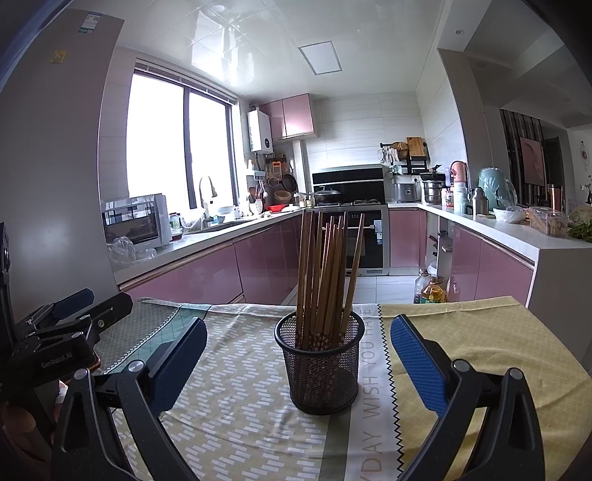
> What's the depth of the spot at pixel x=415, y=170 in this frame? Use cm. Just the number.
239.2
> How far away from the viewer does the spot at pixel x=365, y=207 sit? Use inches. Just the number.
88.5
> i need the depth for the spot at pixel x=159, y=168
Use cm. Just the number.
138.0
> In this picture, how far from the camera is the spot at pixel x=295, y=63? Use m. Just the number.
1.584
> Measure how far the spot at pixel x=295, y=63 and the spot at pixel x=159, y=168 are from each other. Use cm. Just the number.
157.4
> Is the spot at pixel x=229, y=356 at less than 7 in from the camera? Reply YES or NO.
NO
